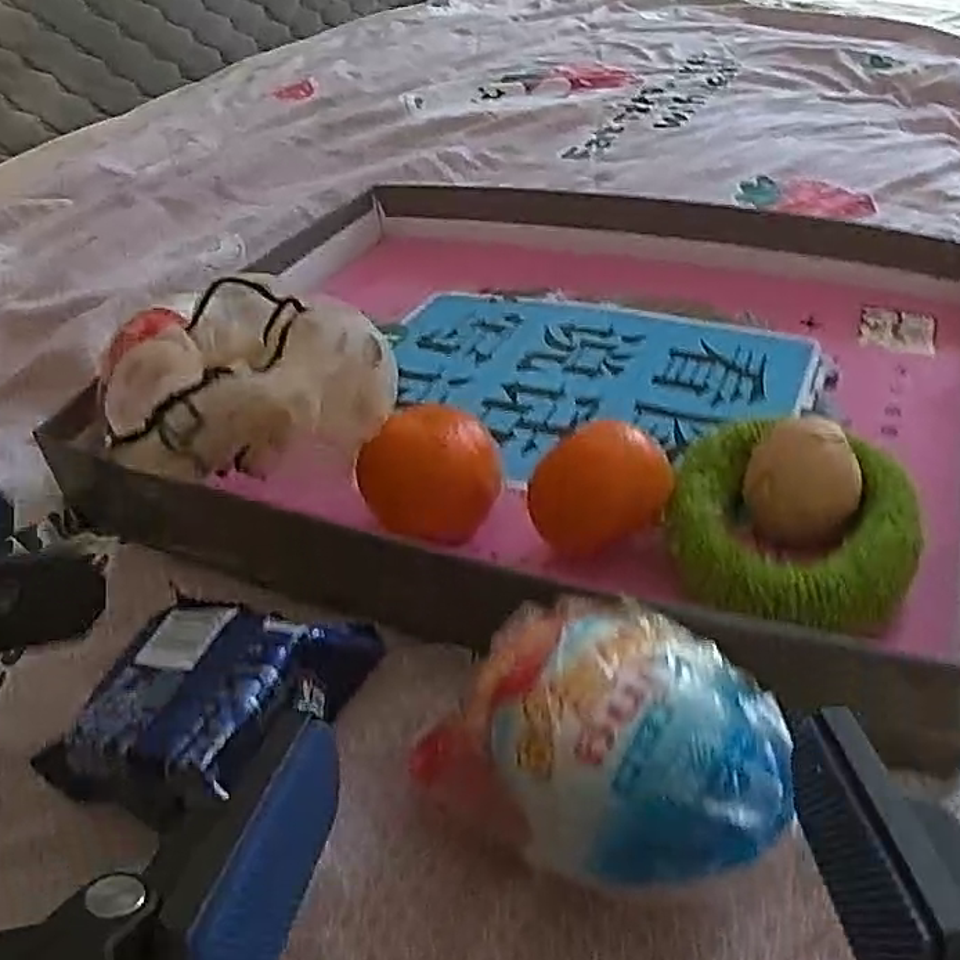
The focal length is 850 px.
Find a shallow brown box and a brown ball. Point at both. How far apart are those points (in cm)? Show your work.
Shallow brown box: at (921, 711), depth ≈ 16.7 cm
Brown ball: at (805, 480), depth ≈ 20.9 cm
Difference across the image ≈ 5.2 cm
Depth difference = 20.9 − 16.7 = 4.2 cm
Distance = √(difference across the image² + depth difference²) = √(5.2² + 4.2²) = 6.7 cm
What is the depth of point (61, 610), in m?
0.143
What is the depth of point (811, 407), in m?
0.280
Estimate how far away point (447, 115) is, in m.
0.553
